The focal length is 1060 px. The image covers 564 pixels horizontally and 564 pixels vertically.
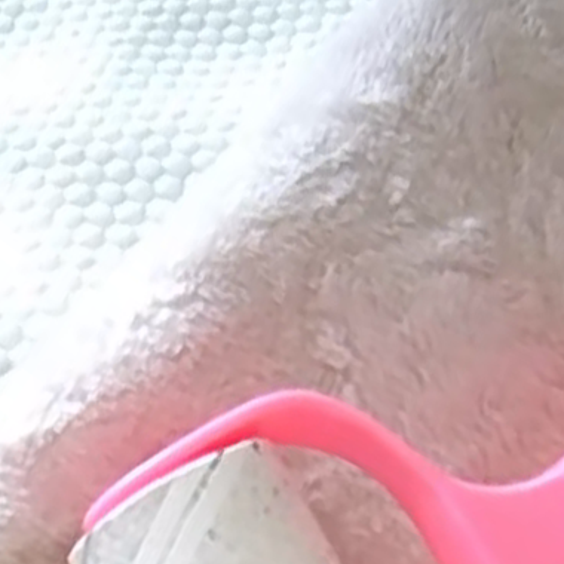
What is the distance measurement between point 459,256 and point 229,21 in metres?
0.221

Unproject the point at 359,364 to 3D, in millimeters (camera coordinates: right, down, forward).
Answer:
(21, 21, 281)

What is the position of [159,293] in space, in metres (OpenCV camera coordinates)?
(-0.031, 0.002, 0.280)

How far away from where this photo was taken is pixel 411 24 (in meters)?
0.338

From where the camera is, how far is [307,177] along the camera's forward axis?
0.984 ft

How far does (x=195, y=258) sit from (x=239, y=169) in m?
0.036

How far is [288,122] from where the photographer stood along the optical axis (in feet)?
1.043

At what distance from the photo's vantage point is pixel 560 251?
12.26 inches

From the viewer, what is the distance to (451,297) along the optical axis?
293mm

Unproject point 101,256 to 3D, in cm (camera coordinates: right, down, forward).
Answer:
(-6.3, -1.0, 38.2)

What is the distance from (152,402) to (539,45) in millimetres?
174

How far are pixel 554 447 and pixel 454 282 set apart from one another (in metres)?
0.051

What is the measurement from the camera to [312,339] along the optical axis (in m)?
0.283

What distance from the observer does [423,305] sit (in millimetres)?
290

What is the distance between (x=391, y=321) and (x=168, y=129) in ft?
0.559

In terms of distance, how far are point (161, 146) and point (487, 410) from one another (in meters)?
0.188

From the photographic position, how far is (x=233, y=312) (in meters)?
0.279

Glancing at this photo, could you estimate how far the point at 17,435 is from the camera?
0.840 ft
